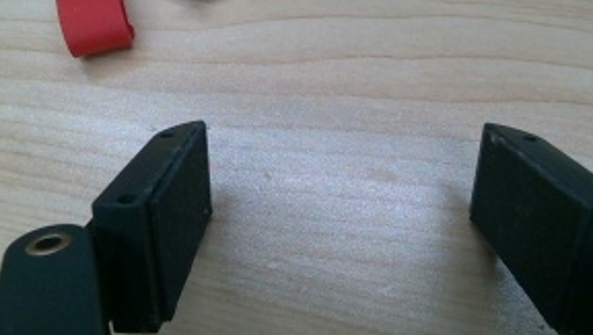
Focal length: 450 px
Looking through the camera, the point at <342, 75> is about 5.0 inches away.
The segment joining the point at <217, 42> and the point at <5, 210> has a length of 2.8 inches.
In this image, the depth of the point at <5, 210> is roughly 4.3 inches.
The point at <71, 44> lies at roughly 4.7 inches from the camera.
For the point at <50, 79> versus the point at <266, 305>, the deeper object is the point at <50, 79>.
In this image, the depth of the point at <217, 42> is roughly 5.2 inches.
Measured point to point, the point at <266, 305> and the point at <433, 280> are 1.5 inches apart.
